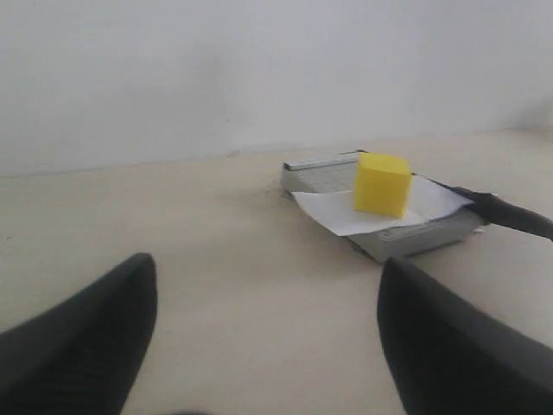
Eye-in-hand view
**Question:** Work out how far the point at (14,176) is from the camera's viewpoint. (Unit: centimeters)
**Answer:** 60.6

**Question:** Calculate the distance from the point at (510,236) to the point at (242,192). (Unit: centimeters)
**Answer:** 39.3

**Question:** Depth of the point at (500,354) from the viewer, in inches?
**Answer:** 2.8

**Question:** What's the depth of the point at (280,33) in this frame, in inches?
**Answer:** 27.3

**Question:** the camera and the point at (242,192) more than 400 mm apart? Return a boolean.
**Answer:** True

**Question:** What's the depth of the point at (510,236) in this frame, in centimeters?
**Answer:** 60.1

